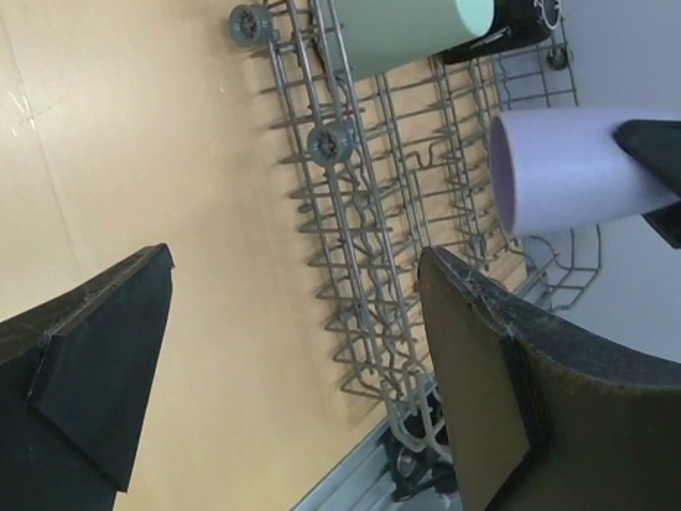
<question>How far must the jaws travel forward to reach the level of the rack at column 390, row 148?</question>
<answer>I'd say 311 millimetres.</answer>
<question>How much left-right adjustment before the fingers are lined up with the rack?</question>
<answer>Roughly 79 millimetres to the right.</answer>
